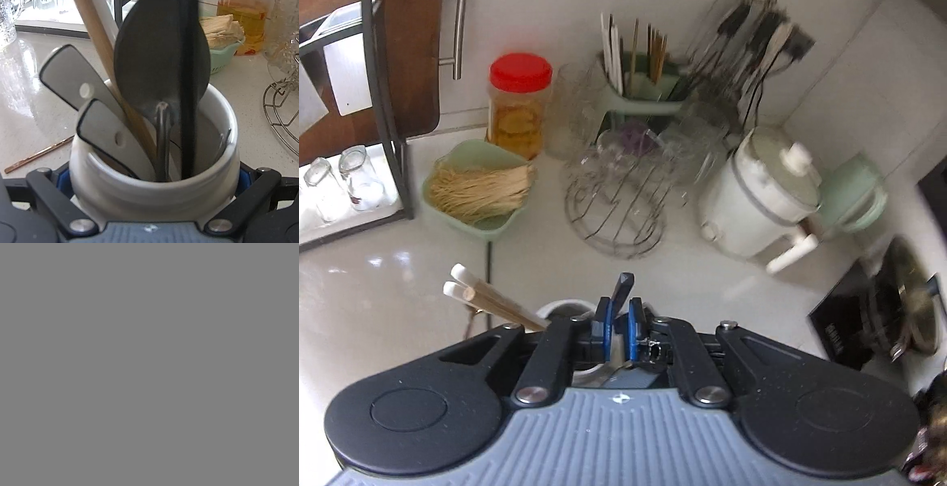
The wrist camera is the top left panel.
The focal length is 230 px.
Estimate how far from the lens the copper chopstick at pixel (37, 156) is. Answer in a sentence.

Seen from the camera, the copper chopstick at pixel (37, 156) lies at a depth of 230 millimetres.

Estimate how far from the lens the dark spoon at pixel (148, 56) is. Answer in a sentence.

Seen from the camera, the dark spoon at pixel (148, 56) lies at a depth of 79 millimetres.

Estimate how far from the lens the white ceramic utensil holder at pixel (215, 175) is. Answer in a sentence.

Seen from the camera, the white ceramic utensil holder at pixel (215, 175) lies at a depth of 84 millimetres.

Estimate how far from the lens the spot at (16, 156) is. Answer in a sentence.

Seen from the camera, the spot at (16, 156) lies at a depth of 228 millimetres.

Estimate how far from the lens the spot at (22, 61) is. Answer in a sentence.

Seen from the camera, the spot at (22, 61) lies at a depth of 355 millimetres.

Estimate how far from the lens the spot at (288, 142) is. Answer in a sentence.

Seen from the camera, the spot at (288, 142) lies at a depth of 251 millimetres.

